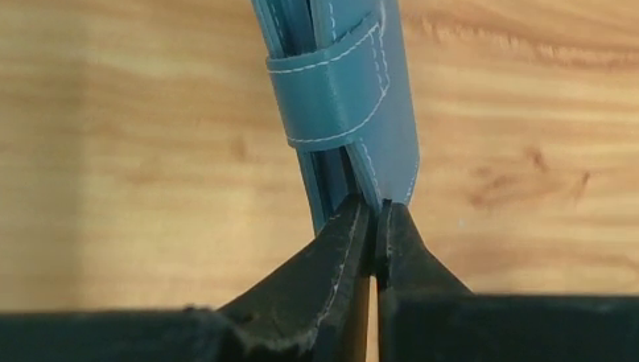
distance from camera to the point at x=510, y=66 (cm) = 28
camera range to the point at x=20, y=280 (cm) = 22
camera range to the point at x=13, y=37 (cm) = 21
depth of the point at x=351, y=275 (cm) = 9
distance between the point at x=351, y=275 and the point at x=295, y=4 (cm) = 6
